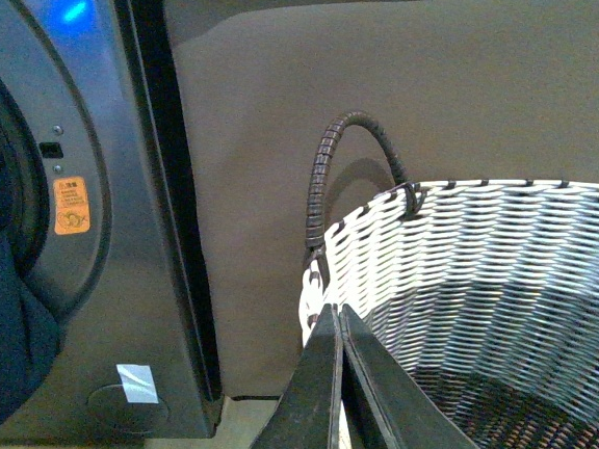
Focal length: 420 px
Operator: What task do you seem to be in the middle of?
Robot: It looks like a laundry task, perhaps moving cloth between the machine and the basket.
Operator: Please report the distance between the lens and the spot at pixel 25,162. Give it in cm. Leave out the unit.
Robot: 38.4
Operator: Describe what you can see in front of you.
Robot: A large woven basket, white towards the top and dark lower down, stands on the right with a dark wrapped handle arching up from its rim. Behind it is a plain grey-brown surface, and on the left is a grey machine-like front with a round door rim and an orange sticker. Some dark blue material shows at the left edge, and a dark pointed shape reaches up from the bottom of the view.
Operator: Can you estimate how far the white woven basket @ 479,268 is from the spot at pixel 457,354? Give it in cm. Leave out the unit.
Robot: 12.9
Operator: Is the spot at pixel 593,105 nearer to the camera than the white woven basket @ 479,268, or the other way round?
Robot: spot at pixel 593,105
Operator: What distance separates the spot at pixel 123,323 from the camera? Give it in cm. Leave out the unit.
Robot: 48.3
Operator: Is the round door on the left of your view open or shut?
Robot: It looks open, with dark blue material showing at the opening.
